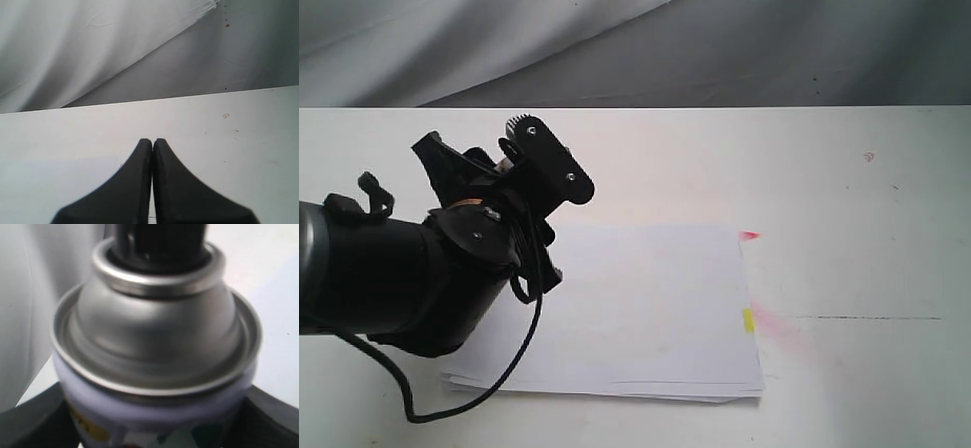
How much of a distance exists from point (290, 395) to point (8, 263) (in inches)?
26.60

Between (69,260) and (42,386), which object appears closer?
(42,386)

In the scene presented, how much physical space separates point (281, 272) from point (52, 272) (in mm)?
608

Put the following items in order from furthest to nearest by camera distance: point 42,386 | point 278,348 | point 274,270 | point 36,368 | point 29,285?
point 36,368 > point 29,285 > point 42,386 > point 274,270 > point 278,348

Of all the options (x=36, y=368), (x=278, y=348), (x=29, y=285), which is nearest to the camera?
(x=278, y=348)

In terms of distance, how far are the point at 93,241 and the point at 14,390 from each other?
0.64 m

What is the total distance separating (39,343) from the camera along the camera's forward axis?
79.2 centimetres

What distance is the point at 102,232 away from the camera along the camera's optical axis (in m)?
0.65

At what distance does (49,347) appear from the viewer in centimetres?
81.7

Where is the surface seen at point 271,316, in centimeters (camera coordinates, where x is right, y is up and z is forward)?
(11.1, 0.9, 21.0)

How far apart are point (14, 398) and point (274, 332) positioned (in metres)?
0.97

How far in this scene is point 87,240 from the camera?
2.127 feet

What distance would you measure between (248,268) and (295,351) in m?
0.10

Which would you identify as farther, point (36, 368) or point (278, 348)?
point (36, 368)

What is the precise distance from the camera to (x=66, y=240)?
62.5 centimetres

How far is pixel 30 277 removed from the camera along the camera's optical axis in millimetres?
649

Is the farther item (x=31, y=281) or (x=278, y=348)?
(x=31, y=281)

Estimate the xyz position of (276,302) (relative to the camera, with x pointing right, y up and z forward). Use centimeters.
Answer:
(11.6, 2.1, 21.0)

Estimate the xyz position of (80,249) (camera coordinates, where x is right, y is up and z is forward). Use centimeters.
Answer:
(-19.5, 21.5, 65.6)

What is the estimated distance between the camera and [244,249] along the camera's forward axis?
0.25m

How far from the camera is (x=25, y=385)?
88.3cm

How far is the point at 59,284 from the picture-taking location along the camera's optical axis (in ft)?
2.28

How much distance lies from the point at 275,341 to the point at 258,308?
1.46 inches
